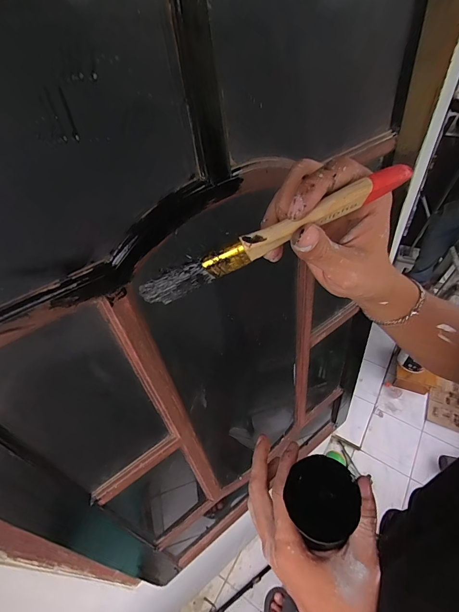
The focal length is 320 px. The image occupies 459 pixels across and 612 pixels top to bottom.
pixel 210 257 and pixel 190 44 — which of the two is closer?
pixel 210 257

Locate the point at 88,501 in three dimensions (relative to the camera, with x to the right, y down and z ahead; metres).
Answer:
(-0.195, 0.271, 0.440)

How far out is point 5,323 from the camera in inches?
9.93

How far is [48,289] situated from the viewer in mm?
264

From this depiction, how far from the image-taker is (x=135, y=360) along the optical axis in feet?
1.168

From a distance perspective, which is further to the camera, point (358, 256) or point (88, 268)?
point (88, 268)

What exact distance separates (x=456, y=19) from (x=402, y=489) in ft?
6.296

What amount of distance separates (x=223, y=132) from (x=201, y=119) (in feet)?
0.078

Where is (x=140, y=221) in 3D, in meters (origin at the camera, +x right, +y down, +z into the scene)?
(-0.079, -0.076, 0.283)

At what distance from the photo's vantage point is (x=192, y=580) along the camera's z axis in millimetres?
1482

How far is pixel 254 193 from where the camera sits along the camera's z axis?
0.329 meters

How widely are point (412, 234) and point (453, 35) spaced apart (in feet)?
6.103

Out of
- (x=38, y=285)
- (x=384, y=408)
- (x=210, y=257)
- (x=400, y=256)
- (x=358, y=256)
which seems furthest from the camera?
(x=400, y=256)

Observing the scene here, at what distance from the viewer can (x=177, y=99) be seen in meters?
0.251

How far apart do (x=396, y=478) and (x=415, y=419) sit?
0.367m

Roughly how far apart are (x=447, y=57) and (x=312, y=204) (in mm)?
680

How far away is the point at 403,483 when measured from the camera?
1678mm

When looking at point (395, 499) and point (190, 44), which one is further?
point (395, 499)

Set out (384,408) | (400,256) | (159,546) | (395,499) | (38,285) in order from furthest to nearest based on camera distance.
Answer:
(400,256), (384,408), (395,499), (159,546), (38,285)

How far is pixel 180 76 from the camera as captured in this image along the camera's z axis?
242 mm

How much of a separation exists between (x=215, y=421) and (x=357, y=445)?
2.952ft

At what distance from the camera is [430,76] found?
62.7cm

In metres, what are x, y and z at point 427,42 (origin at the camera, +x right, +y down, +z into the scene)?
(0.336, -0.447, 0.540)
